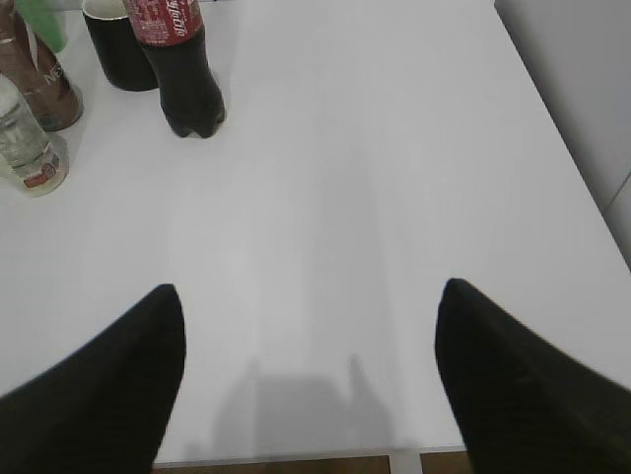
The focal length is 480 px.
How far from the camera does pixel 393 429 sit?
30.4cm

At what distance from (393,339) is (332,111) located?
0.249m

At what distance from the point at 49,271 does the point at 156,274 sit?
0.087m

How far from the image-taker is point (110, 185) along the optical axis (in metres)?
0.442

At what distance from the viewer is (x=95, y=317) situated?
35.9 cm

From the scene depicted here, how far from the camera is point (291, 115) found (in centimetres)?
49.1

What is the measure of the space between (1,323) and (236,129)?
0.255m

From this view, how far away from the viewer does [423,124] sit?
1.549ft

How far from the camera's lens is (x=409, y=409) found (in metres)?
0.310

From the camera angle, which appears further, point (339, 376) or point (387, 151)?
point (387, 151)

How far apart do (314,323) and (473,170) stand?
20.3cm

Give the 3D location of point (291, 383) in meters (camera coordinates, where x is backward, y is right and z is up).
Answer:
(-0.325, -0.018, -0.110)

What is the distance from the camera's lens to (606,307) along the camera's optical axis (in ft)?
1.137

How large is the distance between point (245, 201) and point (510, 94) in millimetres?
290

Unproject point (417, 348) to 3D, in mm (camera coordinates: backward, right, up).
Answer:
(-335, 69, -89)

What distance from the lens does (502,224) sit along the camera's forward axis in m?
0.395

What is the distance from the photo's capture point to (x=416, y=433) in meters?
0.302

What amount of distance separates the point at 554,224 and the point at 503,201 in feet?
0.140

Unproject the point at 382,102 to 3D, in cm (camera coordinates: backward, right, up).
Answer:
(-49.6, 6.6, 11.9)
